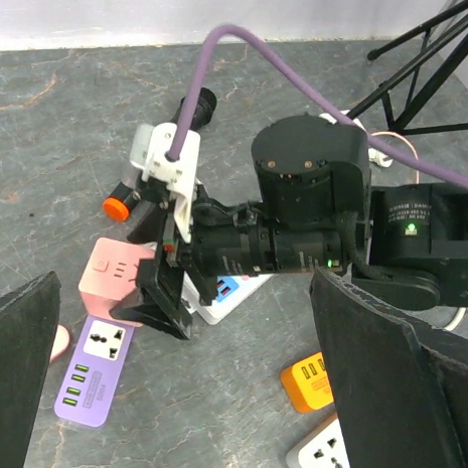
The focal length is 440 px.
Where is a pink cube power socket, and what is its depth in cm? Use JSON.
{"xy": [106, 284], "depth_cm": 39.6}
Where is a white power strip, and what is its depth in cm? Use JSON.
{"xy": [237, 287], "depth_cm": 48.9}
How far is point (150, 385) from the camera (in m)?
0.446
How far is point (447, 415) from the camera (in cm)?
7.1
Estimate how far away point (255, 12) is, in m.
0.751
